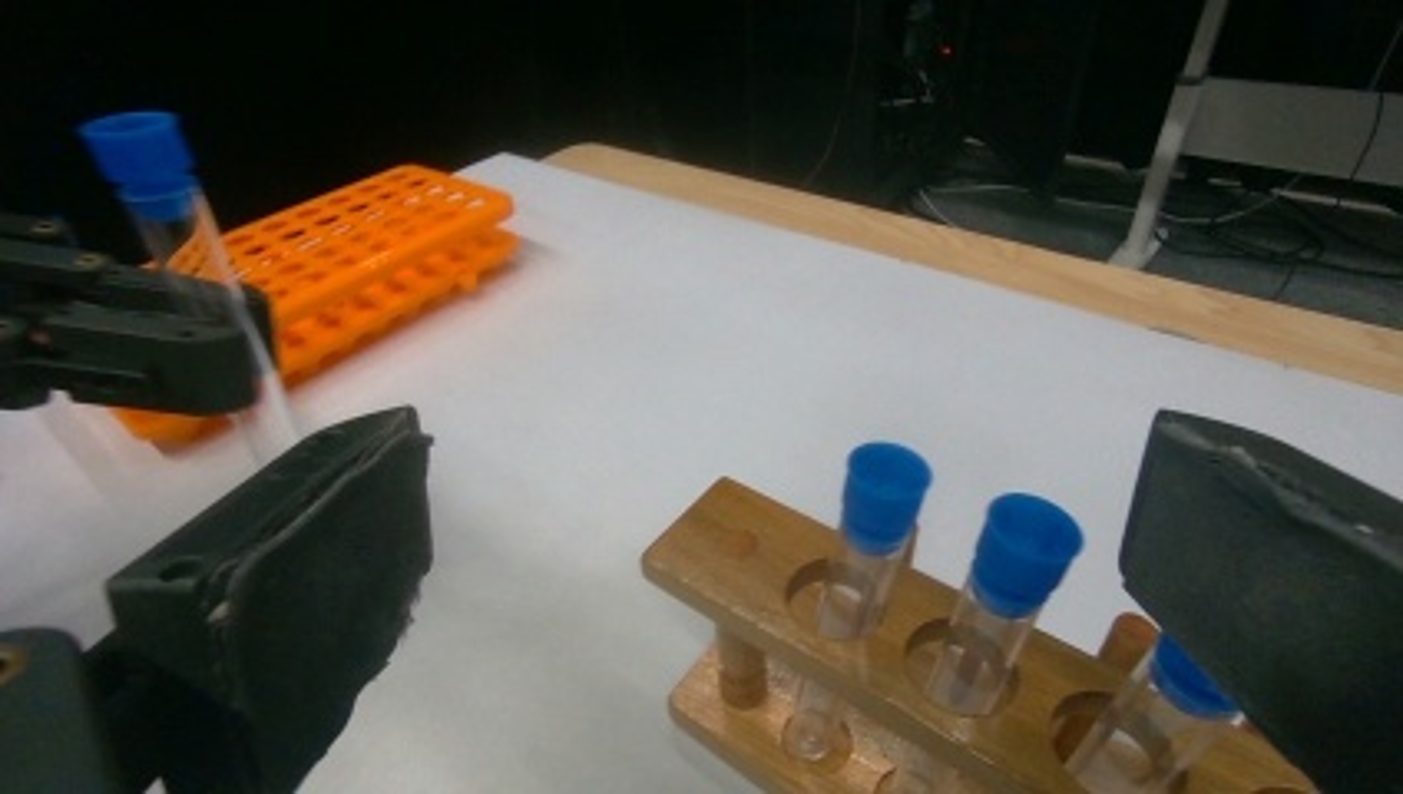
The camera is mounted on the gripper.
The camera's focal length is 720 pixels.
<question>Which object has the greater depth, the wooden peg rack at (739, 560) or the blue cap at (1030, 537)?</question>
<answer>the wooden peg rack</answer>
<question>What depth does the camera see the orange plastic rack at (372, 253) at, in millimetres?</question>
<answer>roughly 410 millimetres</answer>
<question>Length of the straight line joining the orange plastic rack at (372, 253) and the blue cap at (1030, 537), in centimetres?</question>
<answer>roughly 39.1 centimetres</answer>
